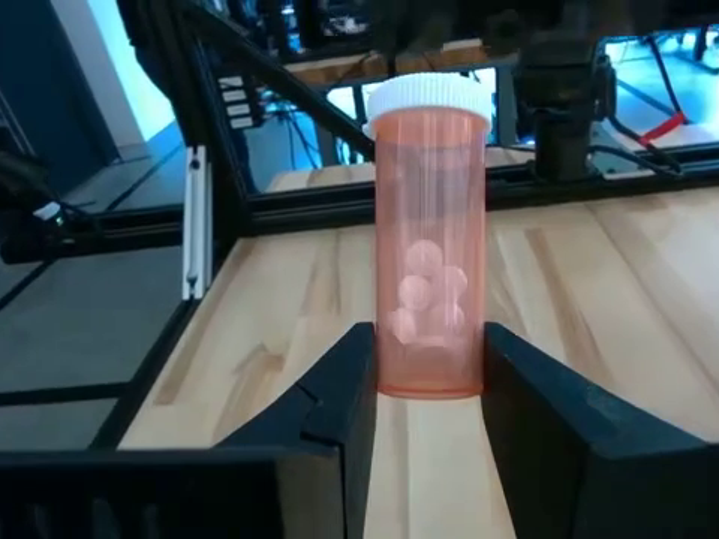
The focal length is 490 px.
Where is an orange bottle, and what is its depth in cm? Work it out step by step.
Position in the image: (426, 277)
Edge pixels: (430, 107), (430, 399)
Size in the image = 399 − 107 = 292 px
True size ≈ 5.5 cm
Distance from the camera = focal length × true size / size in the image = 490 × 5.5 / 292 = 9.2 cm
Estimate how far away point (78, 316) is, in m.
2.023
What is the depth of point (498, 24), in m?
0.216
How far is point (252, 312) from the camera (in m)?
0.411
